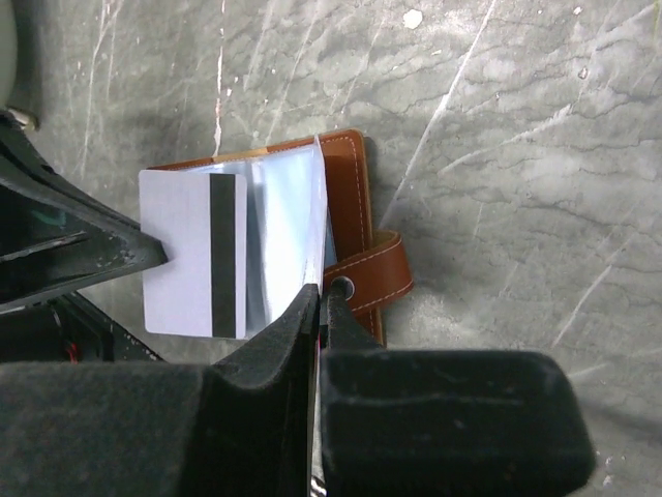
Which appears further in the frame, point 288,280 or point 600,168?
point 288,280

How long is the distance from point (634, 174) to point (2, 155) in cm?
26.8

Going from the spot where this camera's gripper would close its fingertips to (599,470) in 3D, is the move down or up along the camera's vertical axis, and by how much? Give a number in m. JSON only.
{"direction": "down", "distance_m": 0.057}

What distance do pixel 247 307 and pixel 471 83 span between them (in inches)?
5.85

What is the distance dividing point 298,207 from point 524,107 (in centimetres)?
10.5

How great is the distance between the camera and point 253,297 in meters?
0.214

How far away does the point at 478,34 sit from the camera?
0.137 metres

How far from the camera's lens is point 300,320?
0.352 ft

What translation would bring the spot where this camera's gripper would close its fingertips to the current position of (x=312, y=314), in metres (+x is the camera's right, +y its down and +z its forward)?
(-0.004, 0.002, -0.036)

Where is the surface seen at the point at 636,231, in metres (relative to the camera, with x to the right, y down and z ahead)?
(0.087, -0.004, 0.117)

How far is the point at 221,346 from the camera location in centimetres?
25.7

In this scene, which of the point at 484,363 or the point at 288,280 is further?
the point at 288,280

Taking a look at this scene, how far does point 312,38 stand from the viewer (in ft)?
0.594

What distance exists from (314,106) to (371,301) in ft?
0.304

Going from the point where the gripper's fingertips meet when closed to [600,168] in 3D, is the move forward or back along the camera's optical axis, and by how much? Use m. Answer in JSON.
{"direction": "back", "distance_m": 0.029}

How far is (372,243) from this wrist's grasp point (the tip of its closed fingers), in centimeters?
3.1

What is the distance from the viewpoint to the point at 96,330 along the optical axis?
0.361m

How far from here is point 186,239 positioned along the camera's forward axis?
0.665 ft

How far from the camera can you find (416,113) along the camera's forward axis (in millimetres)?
155

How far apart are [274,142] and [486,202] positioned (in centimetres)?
11.0

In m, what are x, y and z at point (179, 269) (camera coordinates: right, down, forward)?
(-0.081, 0.012, 0.206)

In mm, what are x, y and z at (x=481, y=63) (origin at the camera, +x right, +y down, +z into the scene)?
(49, -62, 138)

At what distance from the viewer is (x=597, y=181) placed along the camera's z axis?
0.400ft

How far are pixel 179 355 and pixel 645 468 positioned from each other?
0.269m

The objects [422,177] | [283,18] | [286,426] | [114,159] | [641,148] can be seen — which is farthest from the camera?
[114,159]

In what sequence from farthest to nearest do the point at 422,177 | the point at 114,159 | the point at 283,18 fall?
the point at 114,159 > the point at 283,18 > the point at 422,177

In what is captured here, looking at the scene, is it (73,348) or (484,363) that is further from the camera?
(73,348)
